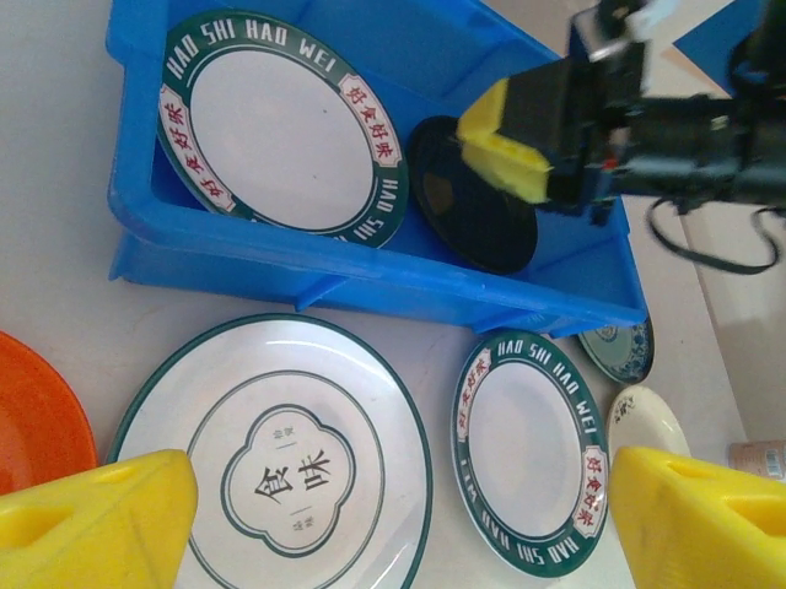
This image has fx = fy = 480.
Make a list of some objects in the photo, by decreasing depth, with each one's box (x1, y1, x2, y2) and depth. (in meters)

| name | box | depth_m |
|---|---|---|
| cylindrical container | [728, 441, 786, 482] | 0.556 |
| teal patterned plate | [578, 318, 655, 385] | 0.511 |
| white plate | [608, 385, 690, 458] | 0.491 |
| black plate | [408, 117, 538, 275] | 0.419 |
| blue plastic bin | [107, 0, 646, 336] | 0.398 |
| white plate | [452, 331, 608, 578] | 0.381 |
| white plate | [158, 10, 408, 247] | 0.313 |
| white plate | [109, 315, 432, 589] | 0.272 |
| orange plate | [0, 331, 97, 495] | 0.199 |

